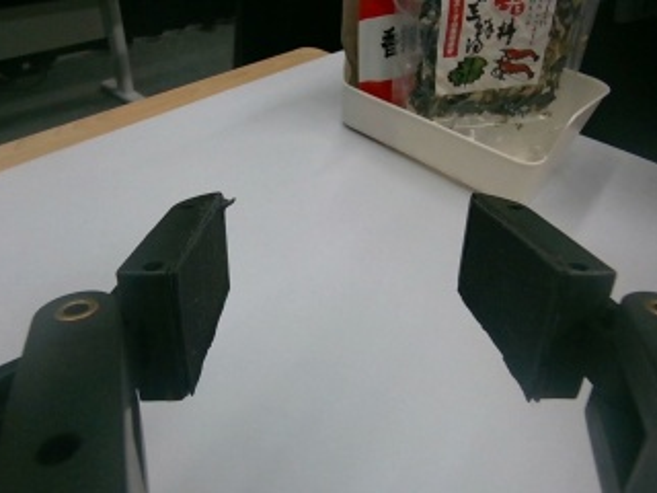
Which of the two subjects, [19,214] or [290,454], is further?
[19,214]

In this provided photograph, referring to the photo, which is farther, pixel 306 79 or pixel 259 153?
pixel 306 79

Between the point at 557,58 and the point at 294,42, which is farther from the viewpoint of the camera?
the point at 294,42

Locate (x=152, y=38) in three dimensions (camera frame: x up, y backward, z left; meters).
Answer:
(1.120, -2.362, 0.944)

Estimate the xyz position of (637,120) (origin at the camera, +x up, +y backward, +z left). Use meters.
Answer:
(0.156, -0.556, -0.382)

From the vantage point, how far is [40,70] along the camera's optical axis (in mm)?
1864

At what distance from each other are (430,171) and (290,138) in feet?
0.484

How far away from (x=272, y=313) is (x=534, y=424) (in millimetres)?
172

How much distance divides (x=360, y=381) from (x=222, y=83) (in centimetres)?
45.4

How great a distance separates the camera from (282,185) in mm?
403

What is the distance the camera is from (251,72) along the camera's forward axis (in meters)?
0.611

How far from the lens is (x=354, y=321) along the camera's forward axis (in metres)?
0.299

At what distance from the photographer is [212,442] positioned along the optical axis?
0.228 meters

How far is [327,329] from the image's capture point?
0.957ft

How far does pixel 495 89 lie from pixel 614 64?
0.708ft

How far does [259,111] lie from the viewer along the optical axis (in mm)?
502

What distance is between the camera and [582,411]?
0.278 meters

